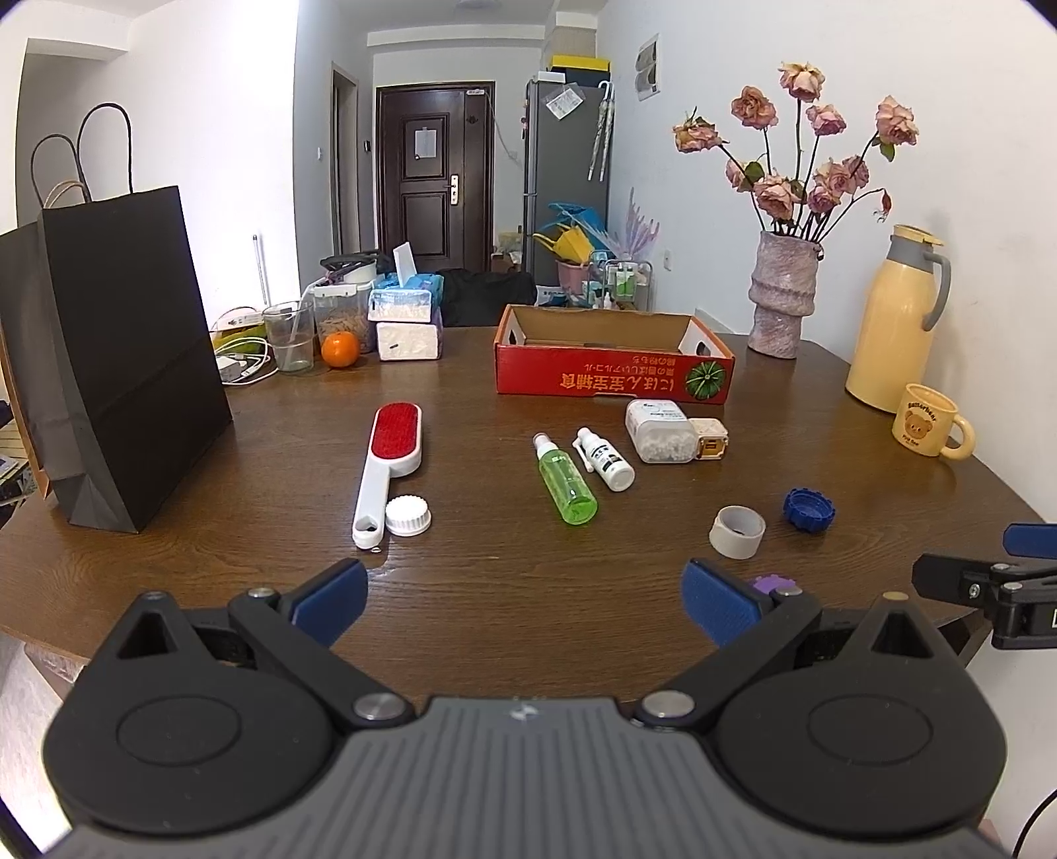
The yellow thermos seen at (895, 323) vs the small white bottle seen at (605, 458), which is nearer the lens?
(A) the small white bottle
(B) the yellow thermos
(A) the small white bottle
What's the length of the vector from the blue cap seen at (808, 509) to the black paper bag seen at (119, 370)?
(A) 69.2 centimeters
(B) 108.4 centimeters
(A) 69.2 centimeters
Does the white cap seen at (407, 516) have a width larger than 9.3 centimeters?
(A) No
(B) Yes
(A) No
